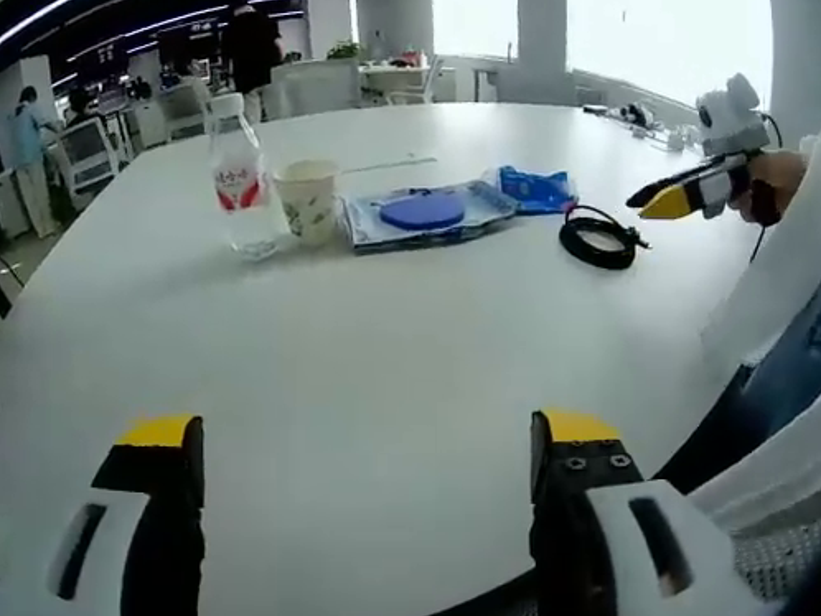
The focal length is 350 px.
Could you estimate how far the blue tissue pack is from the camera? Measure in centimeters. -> approx. 45.3 cm
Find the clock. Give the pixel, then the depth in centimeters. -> can't see any clock
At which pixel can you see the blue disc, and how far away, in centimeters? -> (x=422, y=211), 41.4 cm
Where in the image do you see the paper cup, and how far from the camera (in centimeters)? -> (x=309, y=198), 34.7 cm
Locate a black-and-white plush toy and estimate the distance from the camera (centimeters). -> black-and-white plush toy not found
